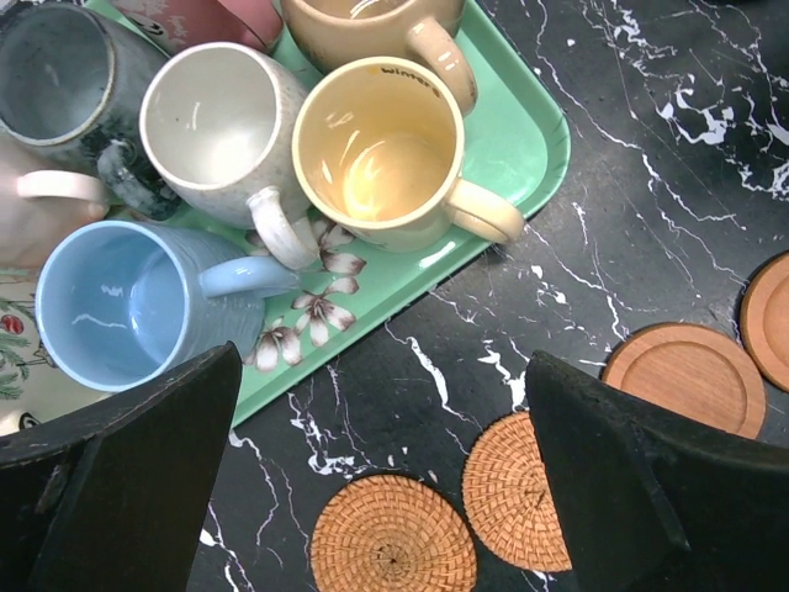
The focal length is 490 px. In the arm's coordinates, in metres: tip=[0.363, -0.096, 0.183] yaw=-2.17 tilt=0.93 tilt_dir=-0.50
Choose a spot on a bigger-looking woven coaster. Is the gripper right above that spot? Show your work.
Bigger-looking woven coaster: pixel (387, 535)
Going straight down, the gripper lands at: (419, 341)
Gap right in the picture ≈ -0.020 m
Gap up in the picture ≈ -0.125 m
Picture right, in the arm's axes = (cos(yaw), sin(yaw)) = (cos(-2.17), sin(-2.17)) = (-0.564, -0.826)
Picture up, in the arm's axes = (-sin(yaw), cos(yaw)) = (0.826, -0.564)
Move = gap right * picture right + gap up * picture up = -0.020 * (-0.564, -0.826) + (-0.125) * (0.826, -0.564) = (-0.092, 0.087) m
New position = tip + move = (0.363, -0.096) + (-0.092, 0.087) = (0.271, -0.009) m
Distance to move = sqrt((-0.092)^2 + 0.087^2) = 0.127 m
Lined up (within 0.02 m)? 0.127 >= 0.02, so no
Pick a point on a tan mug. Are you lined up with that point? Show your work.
Tan mug: pixel (379, 136)
Going straight down, the gripper lands at: (419, 341)
Gap right in the picture ≈ -0.022 m
Gap up in the picture ≈ 0.126 m
Picture right, in the arm's axes = (cos(yaw), sin(yaw)) = (cos(-2.17), sin(-2.17)) = (-0.564, -0.826)
Picture up, in the arm's axes = (-sin(yaw), cos(yaw)) = (0.826, -0.564)
Move = gap right * picture right + gap up * picture up = -0.022 * (-0.564, -0.826) + 0.126 * (0.826, -0.564) = (0.116, -0.053) m
New position = tip + move = (0.363, -0.096) + (0.116, -0.053) = (0.479, -0.149) m
Distance to move = sqrt(0.116^2 + (-0.053)^2) = 0.128 m
Lined up (within 0.02 m)? 0.128 >= 0.02, so no
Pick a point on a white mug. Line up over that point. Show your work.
White mug: pixel (220, 107)
Going straight down, the gripper lands at: (419, 341)
Gap right in the picture ≈ -0.112 m
Gap up in the picture ≈ 0.137 m
Picture right, in the arm's axes = (cos(yaw), sin(yaw)) = (cos(-2.17), sin(-2.17)) = (-0.564, -0.826)
Picture up, in the arm's axes = (-sin(yaw), cos(yaw)) = (0.826, -0.564)
Move = gap right * picture right + gap up * picture up = -0.112 * (-0.564, -0.826) + 0.137 * (0.826, -0.564) = (0.176, 0.015) m
New position = tip + move = (0.363, -0.096) + (0.176, 0.015) = (0.539, -0.081) m
Distance to move = sqrt(0.176^2 + 0.015^2) = 0.177 m
Lined up already (within 0.02 m)? 0.177 >= 0.02, so no
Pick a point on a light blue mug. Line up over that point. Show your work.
Light blue mug: pixel (136, 296)
Going straight down, the gripper lands at: (419, 341)
Gap right in the picture ≈ -0.192 m
Gap up in the picture ≈ 0.030 m
Picture right, in the arm's axes = (cos(yaw), sin(yaw)) = (cos(-2.17), sin(-2.17)) = (-0.564, -0.826)
Picture up, in the arm's axes = (-sin(yaw), cos(yaw)) = (0.826, -0.564)
Move = gap right * picture right + gap up * picture up = -0.192 * (-0.564, -0.826) + 0.030 * (0.826, -0.564) = (0.133, 0.142) m
New position = tip + move = (0.363, -0.096) + (0.133, 0.142) = (0.496, 0.046) m
Distance to move = sqrt(0.133^2 + 0.142^2) = 0.195 m
Lined up already (within 0.02 m)? 0.195 >= 0.02, so no
